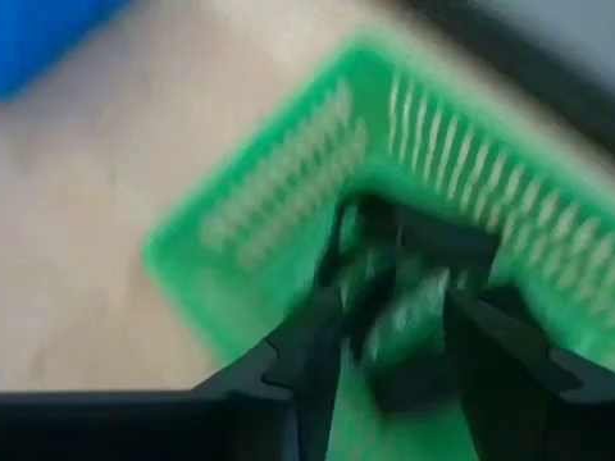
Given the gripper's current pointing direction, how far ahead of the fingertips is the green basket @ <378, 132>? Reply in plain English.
Approximately 3.5 in.
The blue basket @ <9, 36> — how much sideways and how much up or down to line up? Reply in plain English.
Needs 7.7 in left and 3.0 in up to point at the blue basket @ <9, 36>.
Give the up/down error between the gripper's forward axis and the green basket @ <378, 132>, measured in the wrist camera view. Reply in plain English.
1.3 in up.
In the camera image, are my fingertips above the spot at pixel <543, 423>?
Yes.
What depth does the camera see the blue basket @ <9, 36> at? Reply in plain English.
Depth: 8.6 in.
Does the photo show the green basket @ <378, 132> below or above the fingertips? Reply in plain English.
The green basket @ <378, 132> appears above the fingertips in the photo.
